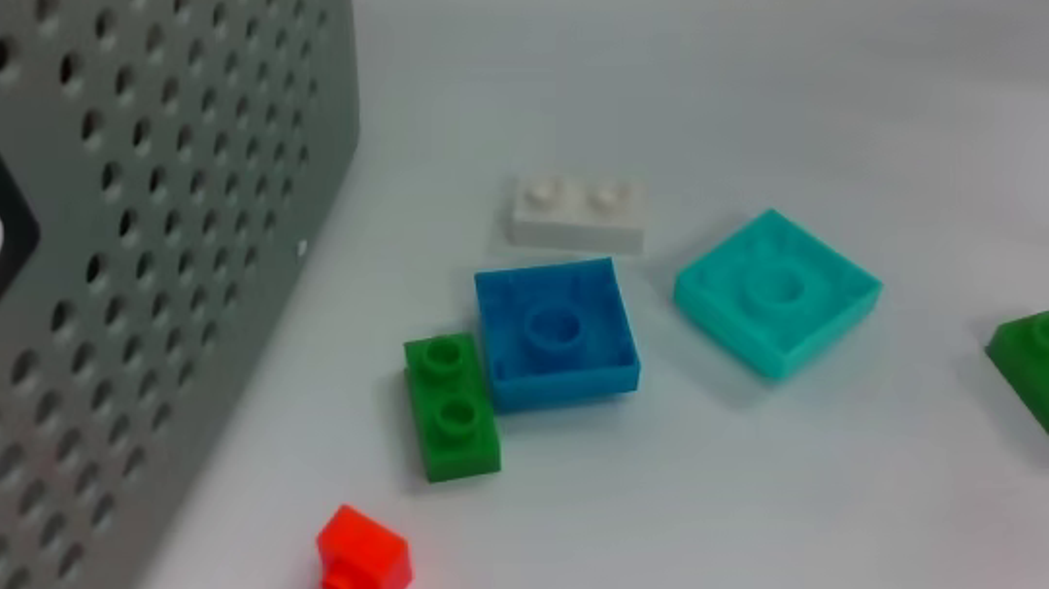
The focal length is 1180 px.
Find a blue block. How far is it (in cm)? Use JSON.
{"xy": [770, 294], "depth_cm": 26.3}
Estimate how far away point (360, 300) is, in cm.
28.1
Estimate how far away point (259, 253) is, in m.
0.24
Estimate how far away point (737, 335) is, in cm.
25.9
